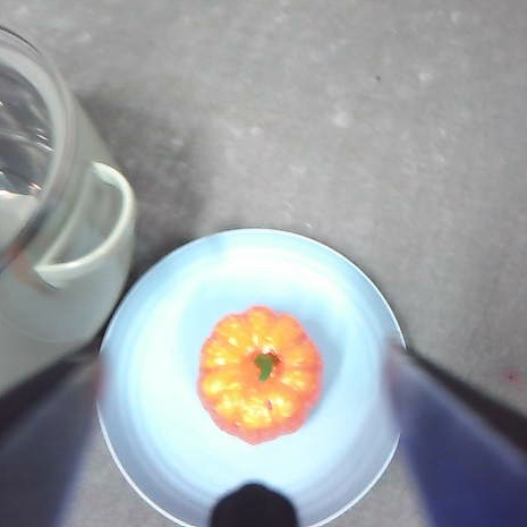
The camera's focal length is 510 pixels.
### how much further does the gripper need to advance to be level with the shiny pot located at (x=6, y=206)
roughly 27.3 cm

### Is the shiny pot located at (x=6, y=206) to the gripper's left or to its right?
left

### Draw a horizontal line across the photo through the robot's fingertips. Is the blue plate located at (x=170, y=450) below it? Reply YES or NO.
YES

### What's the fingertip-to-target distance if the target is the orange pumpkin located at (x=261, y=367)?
roughly 16.1 cm

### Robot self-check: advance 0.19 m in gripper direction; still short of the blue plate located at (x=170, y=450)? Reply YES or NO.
NO

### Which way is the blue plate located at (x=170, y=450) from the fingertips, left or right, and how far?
left: 4.8 cm

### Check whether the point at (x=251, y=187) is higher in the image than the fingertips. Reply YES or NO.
YES

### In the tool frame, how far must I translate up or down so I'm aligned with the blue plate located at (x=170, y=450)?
down: 16.3 cm

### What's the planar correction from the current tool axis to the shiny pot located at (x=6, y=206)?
left: 18.7 cm, down: 3.9 cm

